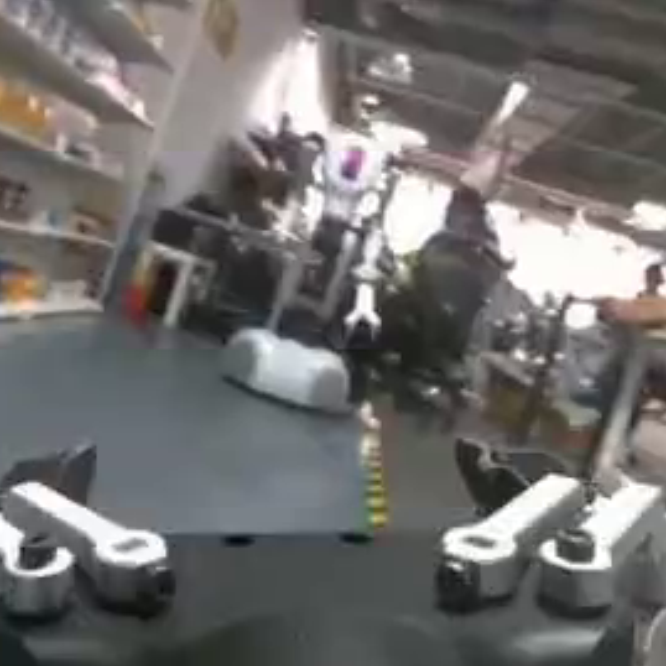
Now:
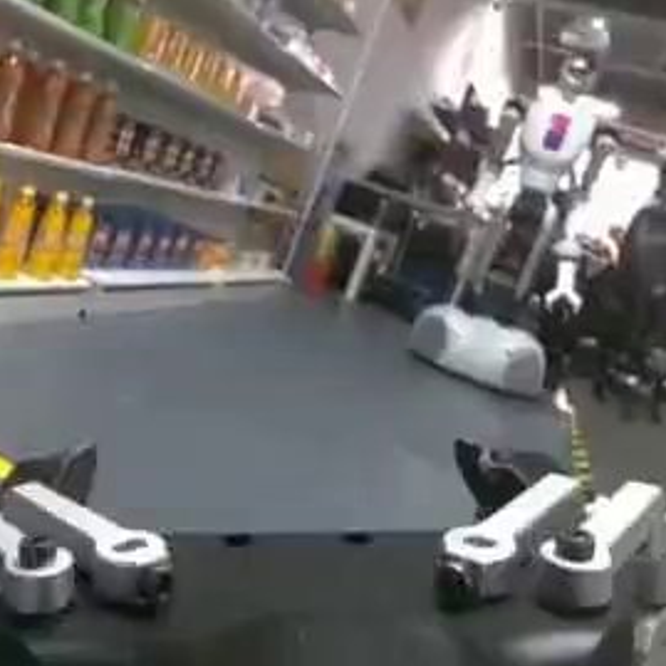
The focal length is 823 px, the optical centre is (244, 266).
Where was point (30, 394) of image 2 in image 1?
out of view
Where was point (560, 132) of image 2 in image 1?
[356, 163]
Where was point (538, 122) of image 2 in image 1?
[336, 154]
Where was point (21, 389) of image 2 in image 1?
out of view
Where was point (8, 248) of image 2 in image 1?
out of view
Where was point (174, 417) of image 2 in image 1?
out of view
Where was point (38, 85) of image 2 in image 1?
out of view
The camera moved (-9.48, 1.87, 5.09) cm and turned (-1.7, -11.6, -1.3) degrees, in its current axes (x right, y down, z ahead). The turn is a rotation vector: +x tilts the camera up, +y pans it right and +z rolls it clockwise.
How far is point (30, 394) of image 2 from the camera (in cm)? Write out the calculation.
Match in image 1: out of view, so can't triangulate
Depth ≈ 166.4 cm
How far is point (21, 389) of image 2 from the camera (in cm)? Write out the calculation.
Match in image 1: out of view, so can't triangulate
Depth ≈ 168.0 cm
